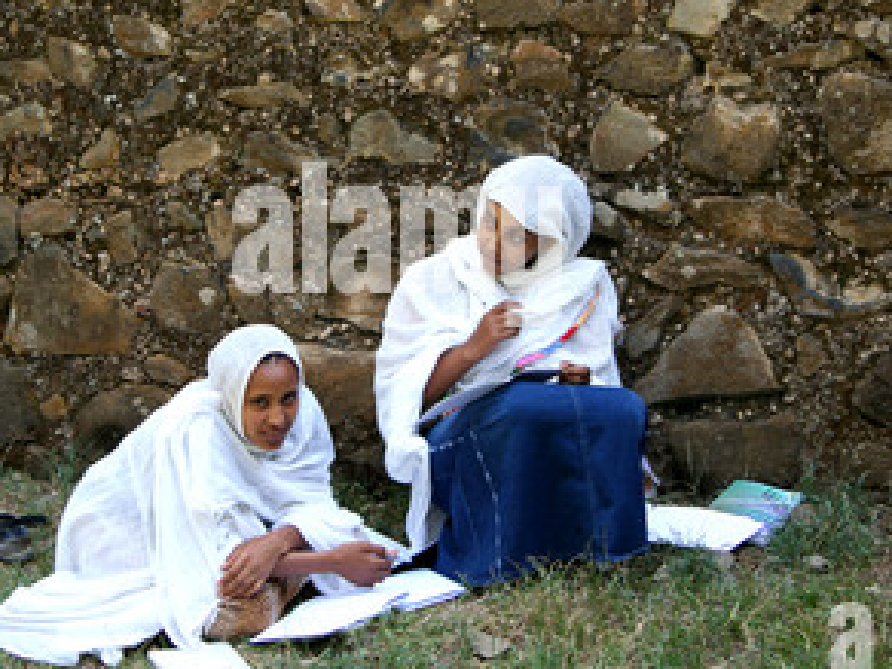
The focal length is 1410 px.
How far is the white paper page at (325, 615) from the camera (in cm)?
328.9
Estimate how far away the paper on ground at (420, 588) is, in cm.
345.2
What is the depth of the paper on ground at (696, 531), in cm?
362.3
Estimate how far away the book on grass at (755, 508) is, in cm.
381.1
